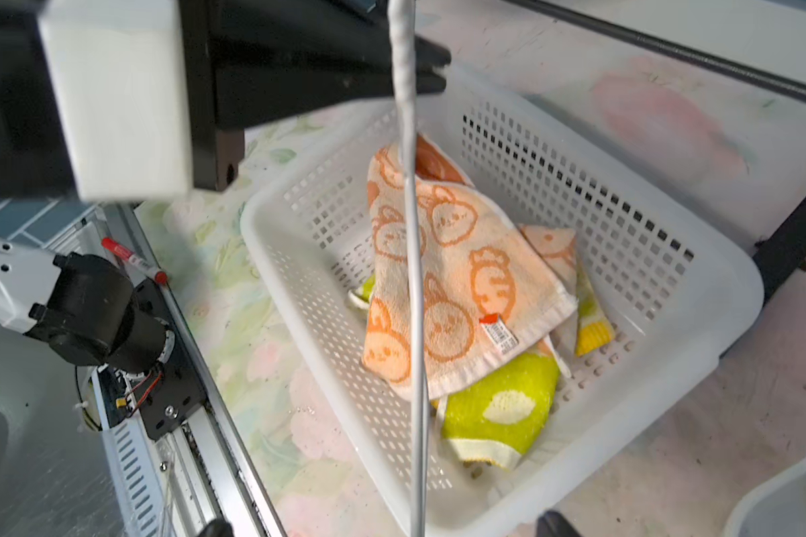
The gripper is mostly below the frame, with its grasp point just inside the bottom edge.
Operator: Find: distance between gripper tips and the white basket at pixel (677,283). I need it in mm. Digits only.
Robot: 316
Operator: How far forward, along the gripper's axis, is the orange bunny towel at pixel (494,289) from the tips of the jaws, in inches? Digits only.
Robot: 10
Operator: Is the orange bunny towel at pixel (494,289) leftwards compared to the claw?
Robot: no
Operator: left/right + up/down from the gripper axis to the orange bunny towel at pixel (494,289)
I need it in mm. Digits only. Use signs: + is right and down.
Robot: 94, 82
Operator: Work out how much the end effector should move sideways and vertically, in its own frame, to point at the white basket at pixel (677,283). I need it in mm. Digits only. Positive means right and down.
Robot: 214, 61
